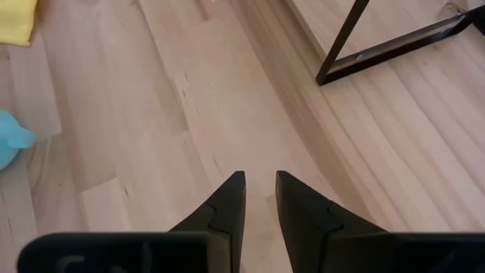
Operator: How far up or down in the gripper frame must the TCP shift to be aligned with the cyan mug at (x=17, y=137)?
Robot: Down by 3.0 cm.
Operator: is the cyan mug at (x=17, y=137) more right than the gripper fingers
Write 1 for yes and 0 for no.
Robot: 0
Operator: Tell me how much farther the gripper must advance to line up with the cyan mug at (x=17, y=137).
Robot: Around 13.4 cm.
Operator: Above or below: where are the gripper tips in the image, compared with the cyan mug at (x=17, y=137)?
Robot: Below.
